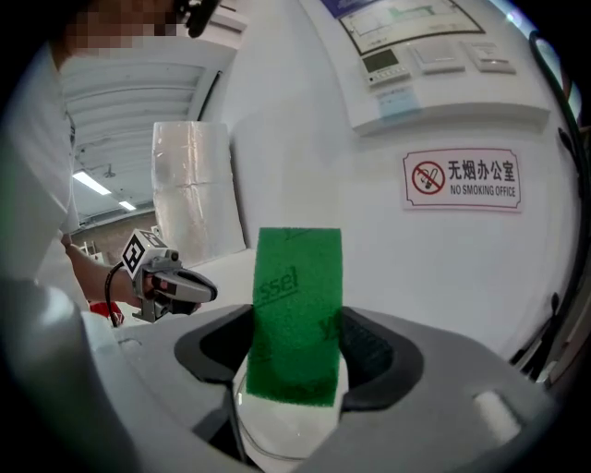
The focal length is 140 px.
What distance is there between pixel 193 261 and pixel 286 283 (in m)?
0.626

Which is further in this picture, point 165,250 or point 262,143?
point 262,143

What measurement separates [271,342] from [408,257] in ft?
1.050

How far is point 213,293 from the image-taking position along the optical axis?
21.0 cm

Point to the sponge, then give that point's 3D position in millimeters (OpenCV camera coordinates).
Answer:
(296, 314), at (1, 56, 91)

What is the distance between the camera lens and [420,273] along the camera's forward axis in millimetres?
241

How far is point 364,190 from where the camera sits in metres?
0.305

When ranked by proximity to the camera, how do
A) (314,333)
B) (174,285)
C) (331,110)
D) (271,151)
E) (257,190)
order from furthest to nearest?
(257,190) → (271,151) → (331,110) → (174,285) → (314,333)

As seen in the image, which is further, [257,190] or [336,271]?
[257,190]

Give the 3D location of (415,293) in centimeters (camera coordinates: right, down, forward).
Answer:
(27.8, 13.5, 25.1)

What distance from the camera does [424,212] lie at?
22.0 cm

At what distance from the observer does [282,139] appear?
436 mm

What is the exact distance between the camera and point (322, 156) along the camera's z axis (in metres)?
0.356

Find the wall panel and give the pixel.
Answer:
[406,55]

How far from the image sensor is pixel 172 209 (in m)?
0.469

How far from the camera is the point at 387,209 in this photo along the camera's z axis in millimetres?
275

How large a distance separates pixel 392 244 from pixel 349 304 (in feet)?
0.730

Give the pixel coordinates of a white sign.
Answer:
(462, 180)

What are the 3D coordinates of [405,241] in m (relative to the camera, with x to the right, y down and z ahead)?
(0.242, 0.014, 0.258)
